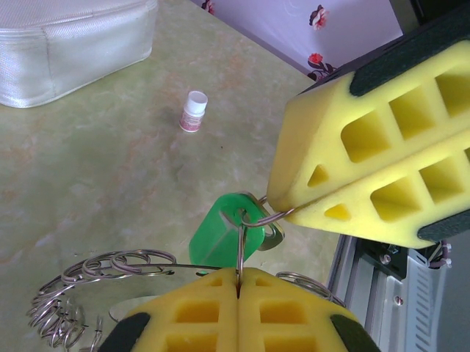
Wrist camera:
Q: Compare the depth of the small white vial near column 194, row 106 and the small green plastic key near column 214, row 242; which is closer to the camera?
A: the small green plastic key
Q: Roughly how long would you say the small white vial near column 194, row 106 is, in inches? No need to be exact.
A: 2in
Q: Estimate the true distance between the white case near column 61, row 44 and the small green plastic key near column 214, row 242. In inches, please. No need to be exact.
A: 12in
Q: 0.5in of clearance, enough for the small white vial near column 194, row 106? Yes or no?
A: no
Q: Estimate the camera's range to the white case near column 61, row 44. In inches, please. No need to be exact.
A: 12in
